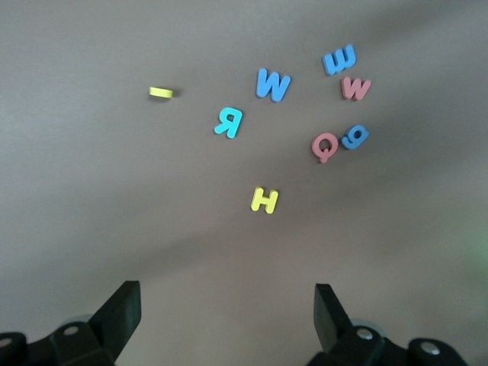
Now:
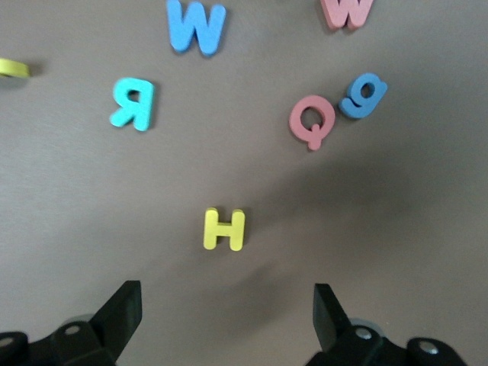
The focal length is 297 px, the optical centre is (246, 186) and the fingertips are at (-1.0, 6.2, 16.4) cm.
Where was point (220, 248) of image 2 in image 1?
[260, 210]
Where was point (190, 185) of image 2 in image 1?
[250, 172]
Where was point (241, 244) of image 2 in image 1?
[272, 210]
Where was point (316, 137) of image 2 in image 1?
[325, 156]
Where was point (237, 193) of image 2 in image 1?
[275, 180]
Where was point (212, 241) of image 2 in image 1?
[257, 206]
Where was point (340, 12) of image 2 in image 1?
[351, 90]
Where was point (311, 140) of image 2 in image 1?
[322, 157]
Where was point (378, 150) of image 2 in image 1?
[358, 167]
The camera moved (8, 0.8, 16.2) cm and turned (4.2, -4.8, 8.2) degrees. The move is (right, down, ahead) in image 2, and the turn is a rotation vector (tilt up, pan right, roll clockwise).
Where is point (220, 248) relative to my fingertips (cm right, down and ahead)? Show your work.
In image 1: (260, 210)
Lens distortion: small
With the camera's turn undone = (260, 210) rotated by (-4.2, 4.8, -8.2) degrees = (290, 228)
Parallax in x = 290 - 220 = 70 px
Pixels from centre = 290 - 246 = 44 px
Depth = (focal length * move right - pixels from centre * move ahead) / parallax = (297 * 8 - 44 * 16.2) / 70 = (2376 - 712.8) / 70 = 1663.2 / 70 = 23.8 cm
Right of the camera = (x - centre x) * depth / focal length = (220 - 246) * 23.8 / 297 = -2.1 cm
Down from the camera = (y - centre y) * depth / focal length = (248 - 186) * 23.8 / 297 = 5.0 cm
Offset = (right, down, depth) - fingertips = (-2.1, 5.0, 23.8) - (-1.0, 6.2, 16.4) = (-1.1, -1.2, 7.4) cm
Is that point where the fingertips would close? no
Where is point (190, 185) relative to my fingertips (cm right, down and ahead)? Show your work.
In image 1: (250, 172)
Lens distortion: small
With the camera's turn undone = (250, 172) rotated by (-4.2, 4.8, -8.2) degrees = (274, 191)
Parallax in x = 274 - 190 = 84 px
Pixels from centre = 274 - 246 = 28 px
Depth = (focal length * move right - pixels from centre * move ahead) / parallax = (297 * 8 - 28 * 16.2) / 84 = (2376 - 453.6) / 84 = 1922.4 / 84 = 22.9 cm
Right of the camera = (x - centre x) * depth / focal length = (190 - 246) * 22.9 / 297 = -4.3 cm
Down from the camera = (y - centre y) * depth / focal length = (185 - 186) * 22.9 / 297 = -0.1 cm
Offset = (right, down, depth) - fingertips = (-4.3, -0.1, 22.9) - (-1.0, 6.2, 16.4) = (-3.3, -6.3, 6.5) cm
Is that point where the fingertips would close? no
